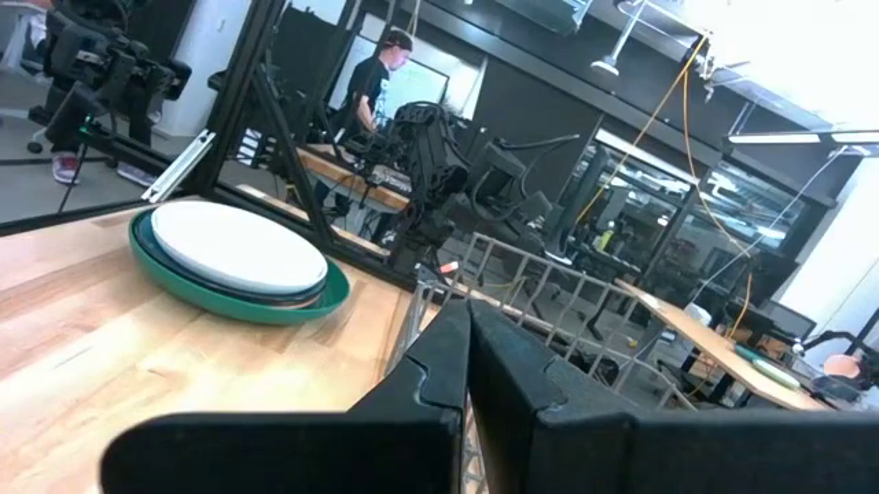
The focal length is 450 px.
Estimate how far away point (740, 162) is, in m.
4.136
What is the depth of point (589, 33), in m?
4.113
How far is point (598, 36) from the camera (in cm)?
412.5
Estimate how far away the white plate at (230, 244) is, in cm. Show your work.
Actual size ≈ 18.3 cm
Edge pixels: (153, 222), (324, 275)
Size in the image = sqrt((324 - 153)^2 + (275 - 222)^2) = 179 px
Depth = focal length * actual size / size in the image = 450 * 18.3 / 179 = 46.0 cm
